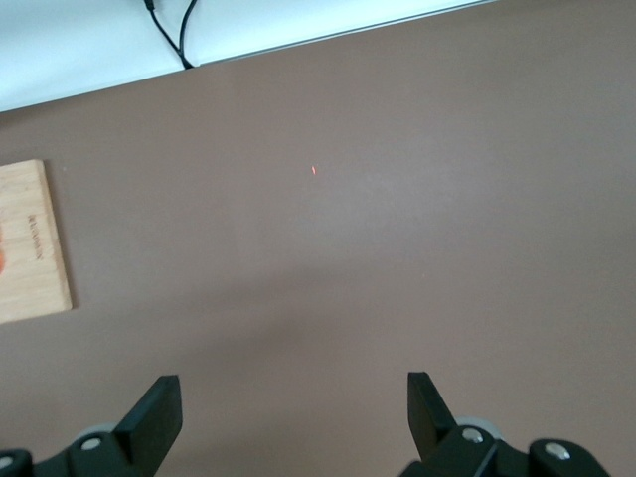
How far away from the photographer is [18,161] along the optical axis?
608 millimetres

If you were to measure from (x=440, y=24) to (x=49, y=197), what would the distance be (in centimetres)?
66.7

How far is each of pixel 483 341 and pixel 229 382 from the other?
39.9 cm

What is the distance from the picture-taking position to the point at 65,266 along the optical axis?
0.61 metres

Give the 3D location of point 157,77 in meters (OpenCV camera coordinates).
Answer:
(-0.256, -0.256, 0.598)

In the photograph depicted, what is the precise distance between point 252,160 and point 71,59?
13.13 inches

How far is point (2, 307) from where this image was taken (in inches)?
23.65

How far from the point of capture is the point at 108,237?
1.984 ft

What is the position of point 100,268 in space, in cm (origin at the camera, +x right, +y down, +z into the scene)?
(-34.8, 4.6, 60.6)

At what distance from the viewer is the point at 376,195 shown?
0.59 meters

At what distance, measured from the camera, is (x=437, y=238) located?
587 mm

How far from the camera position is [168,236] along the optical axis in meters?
0.60

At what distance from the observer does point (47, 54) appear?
1.982ft

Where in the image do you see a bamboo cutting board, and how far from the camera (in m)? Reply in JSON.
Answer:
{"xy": [31, 249], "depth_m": 0.598}

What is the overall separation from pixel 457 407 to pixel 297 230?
0.37 metres
